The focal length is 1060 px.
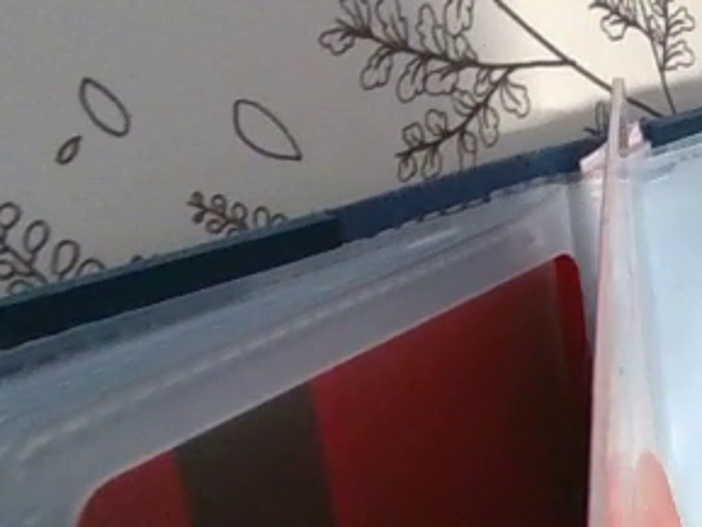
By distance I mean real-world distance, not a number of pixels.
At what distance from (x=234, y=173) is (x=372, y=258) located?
0.013m

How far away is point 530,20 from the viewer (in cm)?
10.6

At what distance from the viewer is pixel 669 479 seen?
4.60 inches

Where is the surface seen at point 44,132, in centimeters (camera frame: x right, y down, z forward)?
(-2.0, -0.9, 7.9)

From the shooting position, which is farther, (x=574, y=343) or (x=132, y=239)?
(x=574, y=343)

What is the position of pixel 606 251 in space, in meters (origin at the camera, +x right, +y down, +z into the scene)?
(0.026, -0.001, 0.106)

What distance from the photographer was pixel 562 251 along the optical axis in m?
0.103

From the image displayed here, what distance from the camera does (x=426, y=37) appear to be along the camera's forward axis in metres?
0.099

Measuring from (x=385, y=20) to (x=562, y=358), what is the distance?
0.119 feet

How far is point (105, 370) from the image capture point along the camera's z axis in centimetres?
7.3

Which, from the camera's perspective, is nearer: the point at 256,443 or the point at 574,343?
the point at 256,443

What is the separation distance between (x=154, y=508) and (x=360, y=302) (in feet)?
0.076

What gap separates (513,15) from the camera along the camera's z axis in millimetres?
105

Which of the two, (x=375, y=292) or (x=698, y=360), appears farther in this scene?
(x=698, y=360)

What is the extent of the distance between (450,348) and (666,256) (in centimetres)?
3.3

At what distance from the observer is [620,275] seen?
4.21 inches

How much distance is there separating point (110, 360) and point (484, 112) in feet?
0.151

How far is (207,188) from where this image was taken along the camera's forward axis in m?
0.087

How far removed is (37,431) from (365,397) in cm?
2.7

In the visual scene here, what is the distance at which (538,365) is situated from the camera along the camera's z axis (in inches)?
3.99

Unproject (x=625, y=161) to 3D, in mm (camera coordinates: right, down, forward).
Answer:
(29, -11, 110)
